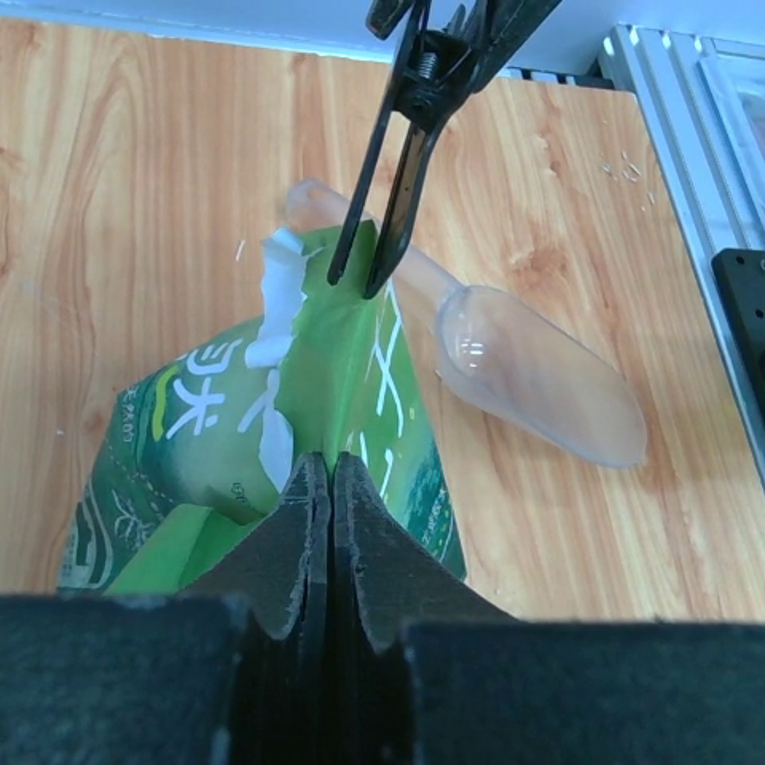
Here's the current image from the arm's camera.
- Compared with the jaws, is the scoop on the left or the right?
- Right!
